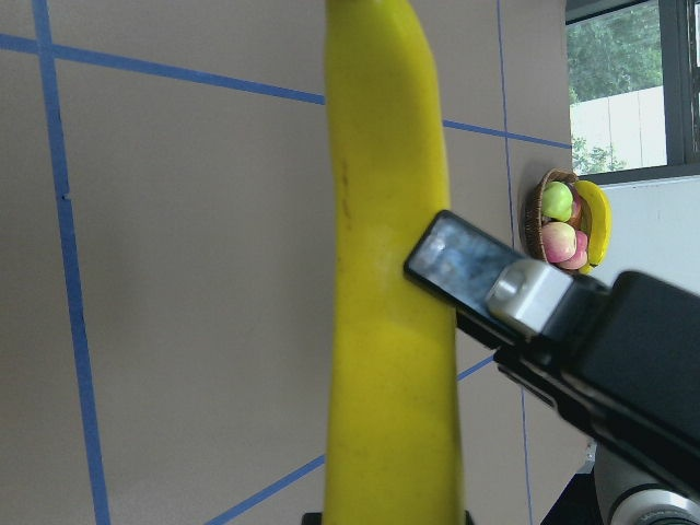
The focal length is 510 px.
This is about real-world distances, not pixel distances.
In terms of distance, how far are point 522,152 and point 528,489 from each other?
2.209 feet

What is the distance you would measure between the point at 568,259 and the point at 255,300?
0.747 metres

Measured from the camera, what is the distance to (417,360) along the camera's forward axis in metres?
0.141

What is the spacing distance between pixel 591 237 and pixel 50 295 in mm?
1012

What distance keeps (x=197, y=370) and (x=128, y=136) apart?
203mm

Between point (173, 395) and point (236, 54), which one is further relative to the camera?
point (236, 54)

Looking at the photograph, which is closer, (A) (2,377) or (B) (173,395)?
(A) (2,377)

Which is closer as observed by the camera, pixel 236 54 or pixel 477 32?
pixel 236 54

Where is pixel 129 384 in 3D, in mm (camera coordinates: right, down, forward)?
(-173, 94, 398)

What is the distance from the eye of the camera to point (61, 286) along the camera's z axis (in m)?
0.361

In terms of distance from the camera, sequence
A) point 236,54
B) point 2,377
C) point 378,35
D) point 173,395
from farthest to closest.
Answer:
point 236,54
point 173,395
point 2,377
point 378,35

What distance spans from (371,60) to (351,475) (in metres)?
0.114

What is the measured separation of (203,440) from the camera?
0.448m

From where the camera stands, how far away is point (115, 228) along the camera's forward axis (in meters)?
0.390

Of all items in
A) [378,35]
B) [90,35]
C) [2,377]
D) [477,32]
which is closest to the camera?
[378,35]

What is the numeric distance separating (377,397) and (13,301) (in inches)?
11.99

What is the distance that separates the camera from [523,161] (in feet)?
3.328

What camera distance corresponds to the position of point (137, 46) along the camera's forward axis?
40.4 cm

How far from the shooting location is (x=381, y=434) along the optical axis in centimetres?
14.0

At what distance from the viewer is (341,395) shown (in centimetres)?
14.5

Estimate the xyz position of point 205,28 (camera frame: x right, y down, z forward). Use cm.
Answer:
(-12.9, -21.1, 45.3)

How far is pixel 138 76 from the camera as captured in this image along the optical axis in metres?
0.405

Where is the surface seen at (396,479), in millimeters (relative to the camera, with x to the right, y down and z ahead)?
(13, 59, 138)
